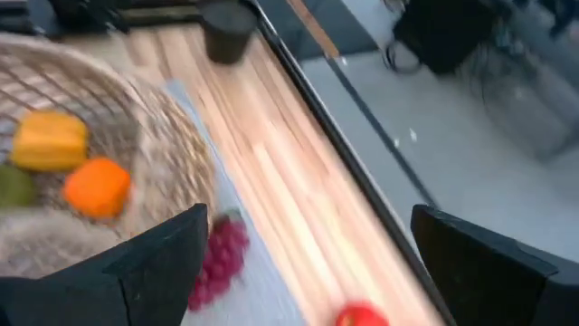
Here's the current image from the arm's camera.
**Tell me which way, left or right, the TCP should go for the green fruit.
(A) left
(B) right**
A

